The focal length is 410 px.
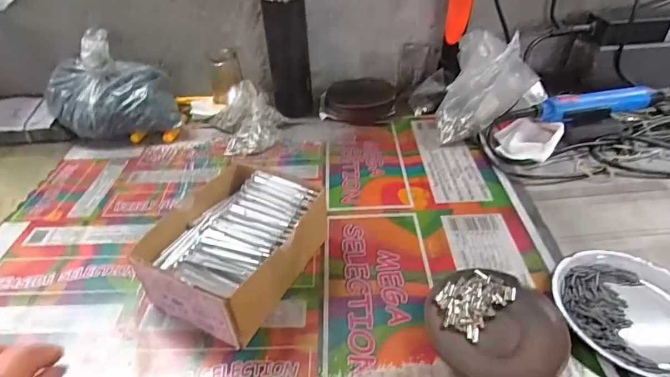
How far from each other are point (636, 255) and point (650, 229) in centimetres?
6.2

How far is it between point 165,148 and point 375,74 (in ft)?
1.232

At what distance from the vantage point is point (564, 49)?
0.694 meters

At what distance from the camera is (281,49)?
2.035 ft

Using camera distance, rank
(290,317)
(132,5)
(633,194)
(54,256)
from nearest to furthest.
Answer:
1. (290,317)
2. (54,256)
3. (633,194)
4. (132,5)

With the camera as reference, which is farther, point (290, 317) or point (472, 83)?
point (472, 83)

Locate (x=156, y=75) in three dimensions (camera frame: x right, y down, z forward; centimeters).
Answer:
(-27.9, -17.6, 63.6)

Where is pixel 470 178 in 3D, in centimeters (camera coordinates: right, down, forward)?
(18.0, -1.3, 53.7)

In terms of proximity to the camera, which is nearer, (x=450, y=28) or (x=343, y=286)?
(x=343, y=286)

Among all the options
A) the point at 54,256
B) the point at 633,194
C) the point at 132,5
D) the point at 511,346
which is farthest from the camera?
the point at 132,5

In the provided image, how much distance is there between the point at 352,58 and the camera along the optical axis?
70.7cm

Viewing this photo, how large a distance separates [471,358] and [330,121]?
0.439 metres

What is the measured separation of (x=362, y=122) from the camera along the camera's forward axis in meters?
0.669

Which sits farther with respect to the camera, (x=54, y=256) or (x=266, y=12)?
(x=266, y=12)

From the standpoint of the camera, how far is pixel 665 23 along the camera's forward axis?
0.606 m

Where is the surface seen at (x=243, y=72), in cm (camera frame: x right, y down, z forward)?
(-16.1, -20.4, 71.3)

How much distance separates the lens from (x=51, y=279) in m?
0.424

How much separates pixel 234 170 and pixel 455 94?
0.347m

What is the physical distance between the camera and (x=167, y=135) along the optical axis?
63.0 cm

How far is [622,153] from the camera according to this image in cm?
57.4

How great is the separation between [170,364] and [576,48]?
773 mm

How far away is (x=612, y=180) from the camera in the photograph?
0.520 metres
